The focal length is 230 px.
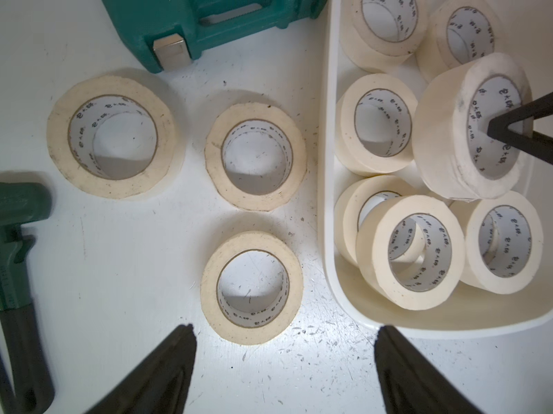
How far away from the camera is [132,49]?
23.7 cm

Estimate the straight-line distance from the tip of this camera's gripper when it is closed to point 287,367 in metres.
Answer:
0.243

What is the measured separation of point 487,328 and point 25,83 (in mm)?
551

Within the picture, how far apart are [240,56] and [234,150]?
4.46 inches

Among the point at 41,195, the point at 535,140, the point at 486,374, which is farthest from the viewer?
the point at 486,374

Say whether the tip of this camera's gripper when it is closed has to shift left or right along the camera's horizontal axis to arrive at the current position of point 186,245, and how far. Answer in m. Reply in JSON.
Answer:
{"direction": "left", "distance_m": 0.110}

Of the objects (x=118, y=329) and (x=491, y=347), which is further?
(x=491, y=347)

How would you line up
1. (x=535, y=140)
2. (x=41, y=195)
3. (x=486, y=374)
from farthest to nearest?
(x=486, y=374) > (x=41, y=195) > (x=535, y=140)

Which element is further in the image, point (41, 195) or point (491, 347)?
point (491, 347)

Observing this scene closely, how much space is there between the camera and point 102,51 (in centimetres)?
27.0

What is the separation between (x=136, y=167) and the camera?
0.273m

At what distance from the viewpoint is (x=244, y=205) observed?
0.837 ft

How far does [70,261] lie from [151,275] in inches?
3.24

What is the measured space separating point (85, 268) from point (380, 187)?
1.135 feet

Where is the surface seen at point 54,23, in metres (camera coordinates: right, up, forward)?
(-0.242, 0.189, 0.264)

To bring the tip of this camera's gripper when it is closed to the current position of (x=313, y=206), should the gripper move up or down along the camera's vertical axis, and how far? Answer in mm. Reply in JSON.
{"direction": "up", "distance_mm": 51}

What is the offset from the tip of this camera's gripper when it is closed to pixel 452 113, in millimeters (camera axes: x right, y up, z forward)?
(134, 119, 80)

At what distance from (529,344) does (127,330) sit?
581 mm

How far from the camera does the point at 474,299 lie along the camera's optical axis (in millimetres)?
275

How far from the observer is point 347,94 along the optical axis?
0.896 ft

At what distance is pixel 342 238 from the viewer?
0.272 meters

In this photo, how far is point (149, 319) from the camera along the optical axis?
10.67 inches

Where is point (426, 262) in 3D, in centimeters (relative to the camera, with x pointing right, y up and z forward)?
(18.3, -6.3, 27.4)

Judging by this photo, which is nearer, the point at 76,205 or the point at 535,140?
the point at 535,140

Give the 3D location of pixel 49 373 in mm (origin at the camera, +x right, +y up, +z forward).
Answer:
(-237, -163, 253)

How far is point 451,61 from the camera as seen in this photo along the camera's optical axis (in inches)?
11.52

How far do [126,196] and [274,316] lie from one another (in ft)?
0.636
